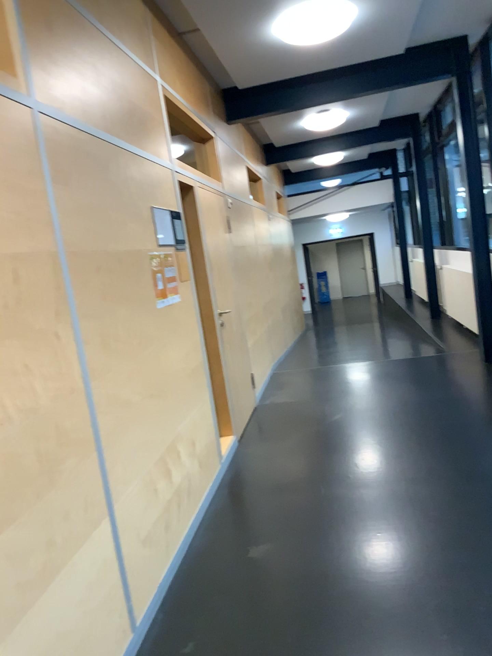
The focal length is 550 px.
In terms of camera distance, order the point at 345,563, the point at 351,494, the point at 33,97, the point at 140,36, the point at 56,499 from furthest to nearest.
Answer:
the point at 140,36 → the point at 351,494 → the point at 345,563 → the point at 33,97 → the point at 56,499

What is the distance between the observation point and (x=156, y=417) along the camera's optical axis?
2.72m

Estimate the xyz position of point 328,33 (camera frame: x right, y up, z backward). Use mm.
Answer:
(636, 2198, -4168)

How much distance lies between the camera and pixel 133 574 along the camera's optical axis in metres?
2.23

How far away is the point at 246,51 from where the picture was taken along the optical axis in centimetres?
441

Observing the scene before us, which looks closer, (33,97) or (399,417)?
(33,97)

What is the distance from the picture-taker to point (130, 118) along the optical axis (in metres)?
2.90

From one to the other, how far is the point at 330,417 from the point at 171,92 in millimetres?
2780

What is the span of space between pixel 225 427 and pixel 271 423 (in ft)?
1.56

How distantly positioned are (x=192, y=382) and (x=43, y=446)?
1.80m

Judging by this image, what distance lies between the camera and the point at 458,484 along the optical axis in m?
2.99

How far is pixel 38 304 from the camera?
1785 millimetres

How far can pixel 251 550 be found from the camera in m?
2.65

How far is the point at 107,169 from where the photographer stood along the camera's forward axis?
8.30 ft

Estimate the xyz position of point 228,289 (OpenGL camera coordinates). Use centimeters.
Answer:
(-15, 28, -484)

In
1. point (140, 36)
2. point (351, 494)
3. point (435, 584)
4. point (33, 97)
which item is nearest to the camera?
point (33, 97)

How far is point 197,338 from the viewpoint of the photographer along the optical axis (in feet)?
12.3

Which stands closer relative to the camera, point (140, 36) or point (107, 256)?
point (107, 256)

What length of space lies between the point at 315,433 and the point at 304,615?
2.09 metres

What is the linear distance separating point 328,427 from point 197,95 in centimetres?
296

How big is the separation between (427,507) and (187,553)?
1.25 metres

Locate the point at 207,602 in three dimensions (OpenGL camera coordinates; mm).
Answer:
(-158, -1190, -2305)

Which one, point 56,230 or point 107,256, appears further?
point 107,256
